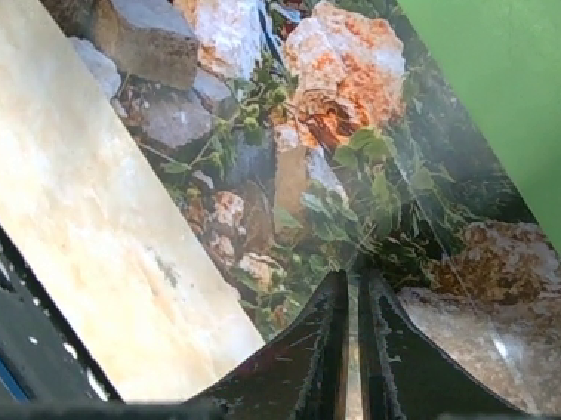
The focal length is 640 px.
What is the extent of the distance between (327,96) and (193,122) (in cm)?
4.5

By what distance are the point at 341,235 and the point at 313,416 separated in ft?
0.261

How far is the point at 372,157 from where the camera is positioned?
138 millimetres

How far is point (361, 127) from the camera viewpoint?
0.136 metres

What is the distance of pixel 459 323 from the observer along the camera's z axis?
5.52 inches

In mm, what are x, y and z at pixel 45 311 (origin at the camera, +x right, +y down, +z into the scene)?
(-93, 40, 272)

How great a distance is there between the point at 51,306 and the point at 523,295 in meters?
0.200

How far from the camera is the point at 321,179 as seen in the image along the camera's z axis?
150 millimetres

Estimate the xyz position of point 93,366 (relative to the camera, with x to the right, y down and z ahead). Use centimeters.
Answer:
(-7.2, 6.1, 26.6)

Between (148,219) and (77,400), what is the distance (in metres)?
0.119

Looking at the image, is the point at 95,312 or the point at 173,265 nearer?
the point at 173,265

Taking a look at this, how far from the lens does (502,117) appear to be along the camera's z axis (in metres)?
0.099

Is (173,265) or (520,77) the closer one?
(520,77)

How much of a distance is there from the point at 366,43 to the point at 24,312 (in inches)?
8.39

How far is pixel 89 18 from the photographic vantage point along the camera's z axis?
0.178 m

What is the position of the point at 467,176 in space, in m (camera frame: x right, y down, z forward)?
(0.038, -0.007, 0.125)

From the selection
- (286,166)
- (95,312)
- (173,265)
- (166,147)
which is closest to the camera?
(286,166)

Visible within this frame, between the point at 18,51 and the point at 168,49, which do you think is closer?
the point at 168,49

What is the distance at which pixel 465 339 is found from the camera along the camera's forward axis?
0.141m

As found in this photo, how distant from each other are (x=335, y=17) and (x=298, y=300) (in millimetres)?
77

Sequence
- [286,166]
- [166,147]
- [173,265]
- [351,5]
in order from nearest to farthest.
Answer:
[351,5] < [286,166] < [166,147] < [173,265]

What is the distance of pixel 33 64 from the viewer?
0.693 feet

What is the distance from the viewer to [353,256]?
15.3cm
